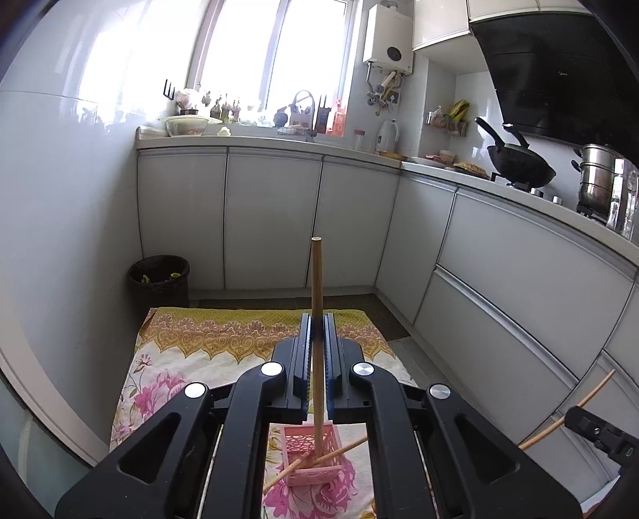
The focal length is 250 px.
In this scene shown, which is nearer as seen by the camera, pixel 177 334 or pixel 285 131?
pixel 177 334

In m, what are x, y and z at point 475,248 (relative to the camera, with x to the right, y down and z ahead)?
(0.539, -0.043, 0.732)

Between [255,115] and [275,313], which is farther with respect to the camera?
[255,115]

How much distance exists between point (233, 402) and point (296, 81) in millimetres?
1814

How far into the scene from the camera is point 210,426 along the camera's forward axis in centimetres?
6.1

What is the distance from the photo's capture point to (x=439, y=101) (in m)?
1.225

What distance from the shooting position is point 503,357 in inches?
23.11

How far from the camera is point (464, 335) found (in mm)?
763

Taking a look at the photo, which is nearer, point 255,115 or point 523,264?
point 523,264

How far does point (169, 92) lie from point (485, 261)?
5.348 ft

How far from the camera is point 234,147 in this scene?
34.06 inches

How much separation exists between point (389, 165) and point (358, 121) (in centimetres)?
62.5

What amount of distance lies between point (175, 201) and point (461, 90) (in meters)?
1.846

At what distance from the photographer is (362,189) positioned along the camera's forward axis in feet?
3.639

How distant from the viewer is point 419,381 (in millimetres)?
856

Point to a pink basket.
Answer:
[312,453]

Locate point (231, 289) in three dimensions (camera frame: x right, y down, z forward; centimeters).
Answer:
(-42.2, 13.5, 112.6)

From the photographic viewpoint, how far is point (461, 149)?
1.293 metres
